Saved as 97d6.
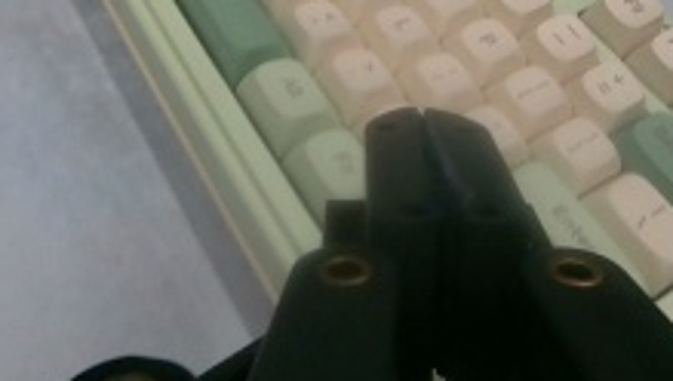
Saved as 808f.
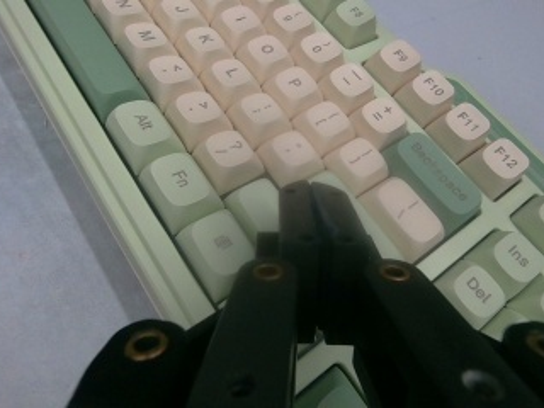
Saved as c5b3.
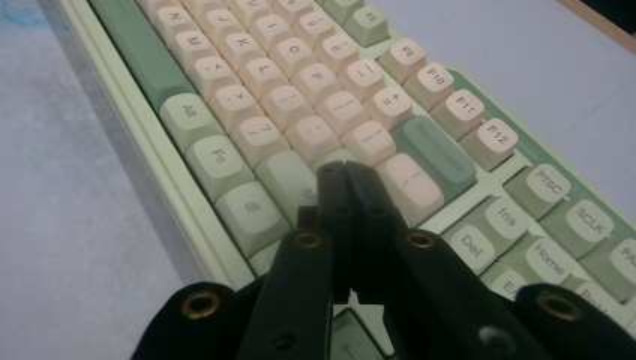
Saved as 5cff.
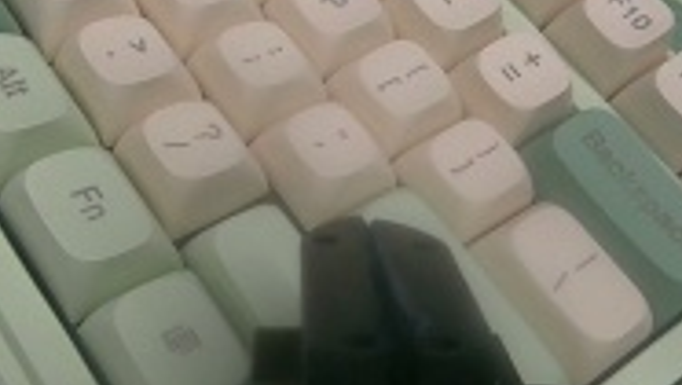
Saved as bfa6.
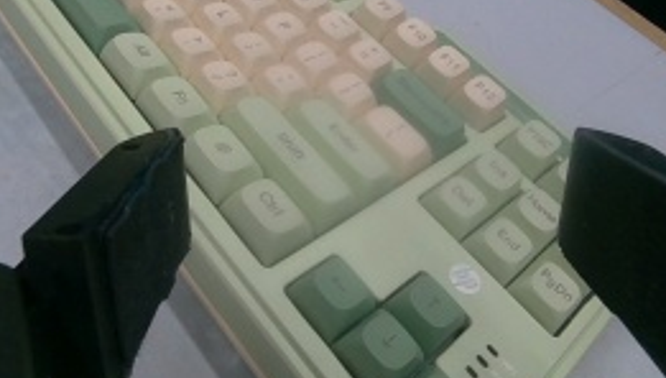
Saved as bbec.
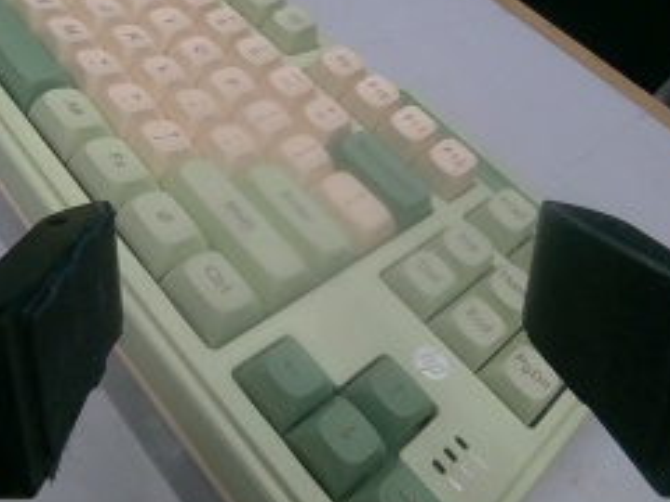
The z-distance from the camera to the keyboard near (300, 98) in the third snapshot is 14 centimeters.
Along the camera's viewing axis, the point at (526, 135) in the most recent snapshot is 33 centimeters out.
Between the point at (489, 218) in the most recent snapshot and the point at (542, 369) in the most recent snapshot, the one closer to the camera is the point at (542, 369) in the most recent snapshot.
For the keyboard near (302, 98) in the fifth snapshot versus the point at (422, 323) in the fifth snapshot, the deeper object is the keyboard near (302, 98) in the fifth snapshot.
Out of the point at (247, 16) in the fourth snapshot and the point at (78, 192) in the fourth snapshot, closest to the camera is the point at (78, 192) in the fourth snapshot.
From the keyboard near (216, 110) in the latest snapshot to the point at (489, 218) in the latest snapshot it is 10 centimeters.
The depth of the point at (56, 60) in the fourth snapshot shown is 12 centimeters.
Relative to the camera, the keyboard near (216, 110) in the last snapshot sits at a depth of 19 centimeters.
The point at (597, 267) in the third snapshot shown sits 12 centimeters from the camera.
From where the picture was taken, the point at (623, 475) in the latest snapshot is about 21 centimeters away.
